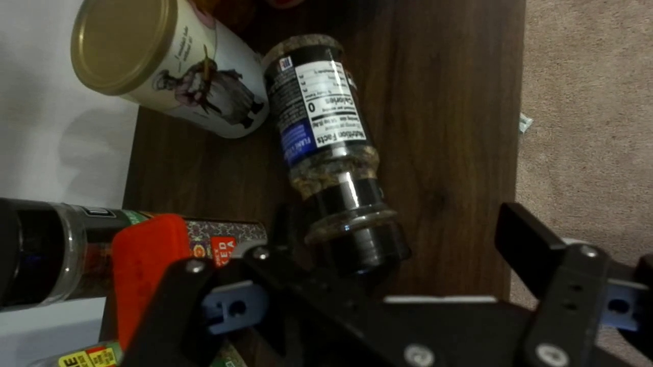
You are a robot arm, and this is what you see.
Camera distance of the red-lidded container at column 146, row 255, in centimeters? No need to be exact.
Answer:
19 cm from the camera.
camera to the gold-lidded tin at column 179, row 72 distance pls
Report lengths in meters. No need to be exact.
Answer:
0.19 m, roughly.
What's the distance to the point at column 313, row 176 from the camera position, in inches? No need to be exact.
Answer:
8 in from the camera.
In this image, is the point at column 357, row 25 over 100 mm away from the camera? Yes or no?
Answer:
Yes.
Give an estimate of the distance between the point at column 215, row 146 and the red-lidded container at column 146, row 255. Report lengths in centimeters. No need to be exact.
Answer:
That's roughly 12 cm.
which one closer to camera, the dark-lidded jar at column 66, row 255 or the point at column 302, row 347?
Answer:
The point at column 302, row 347 sits closer.
